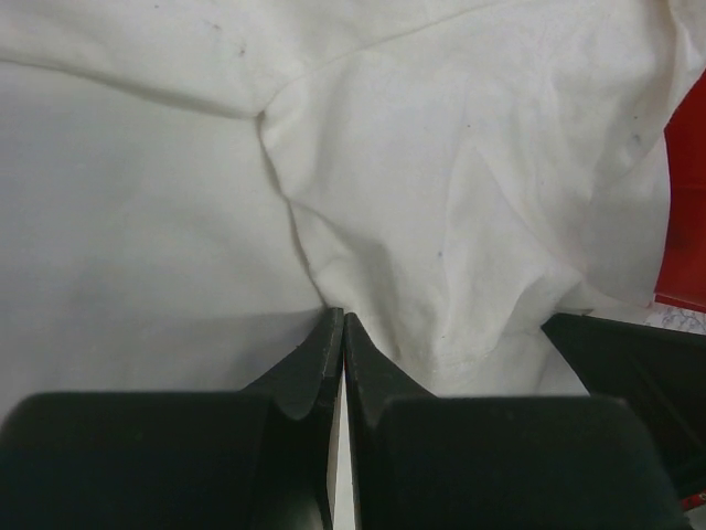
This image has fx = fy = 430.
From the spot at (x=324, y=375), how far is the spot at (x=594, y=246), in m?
about 0.206 m
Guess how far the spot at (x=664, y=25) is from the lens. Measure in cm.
about 17.6 cm
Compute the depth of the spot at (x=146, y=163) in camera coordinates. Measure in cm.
about 11.4 cm
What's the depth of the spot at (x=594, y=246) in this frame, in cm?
about 23.6 cm
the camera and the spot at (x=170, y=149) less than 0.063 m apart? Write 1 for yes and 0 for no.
0
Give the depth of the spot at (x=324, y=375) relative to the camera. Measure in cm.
about 9.0 cm
